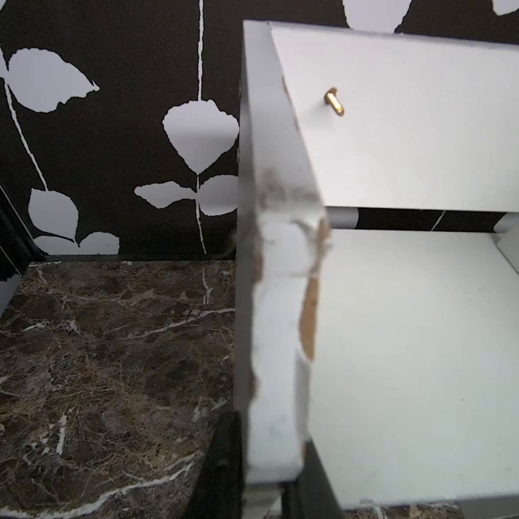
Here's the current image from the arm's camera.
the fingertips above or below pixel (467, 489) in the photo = above
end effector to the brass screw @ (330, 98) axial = 4 inches
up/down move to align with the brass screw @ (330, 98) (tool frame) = 3 inches up
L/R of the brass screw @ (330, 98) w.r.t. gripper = right
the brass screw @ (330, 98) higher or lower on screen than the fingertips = higher
